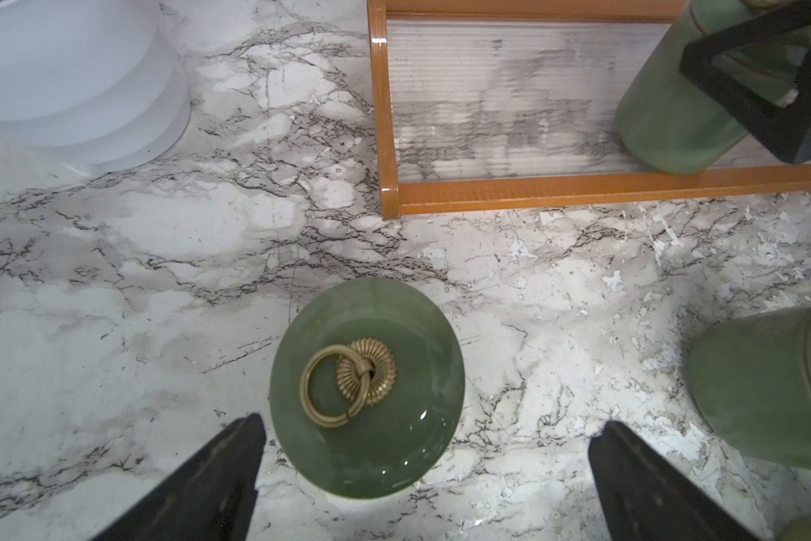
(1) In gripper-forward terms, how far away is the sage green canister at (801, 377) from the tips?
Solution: 52 millimetres.
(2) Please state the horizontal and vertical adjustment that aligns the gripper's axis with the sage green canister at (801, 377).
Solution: Right 172 millimetres and down 38 millimetres.
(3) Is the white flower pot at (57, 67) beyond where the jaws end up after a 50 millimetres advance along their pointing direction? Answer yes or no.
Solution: Yes.
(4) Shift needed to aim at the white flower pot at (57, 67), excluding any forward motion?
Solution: Left 166 millimetres and up 80 millimetres.
